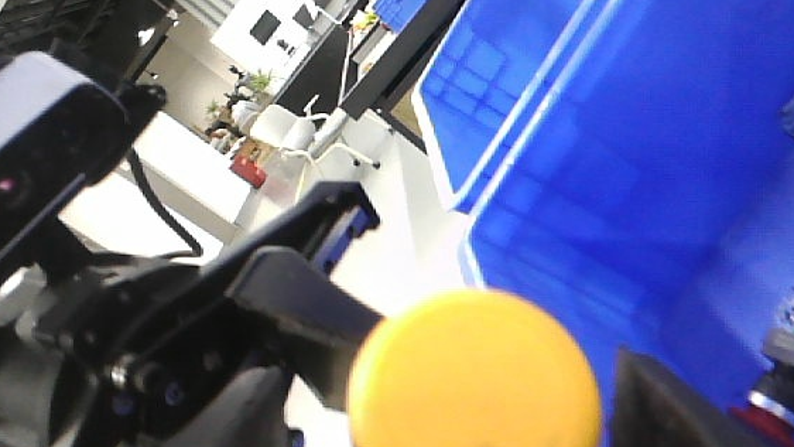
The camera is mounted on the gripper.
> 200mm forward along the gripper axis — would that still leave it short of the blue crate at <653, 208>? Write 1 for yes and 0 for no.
1
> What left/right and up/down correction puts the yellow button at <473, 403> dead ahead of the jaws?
right: 3mm, up: 10mm
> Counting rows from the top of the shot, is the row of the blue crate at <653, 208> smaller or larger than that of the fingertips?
smaller
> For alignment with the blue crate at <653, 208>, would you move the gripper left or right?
right
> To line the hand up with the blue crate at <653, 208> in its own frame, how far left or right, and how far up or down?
right: 142mm, down: 86mm
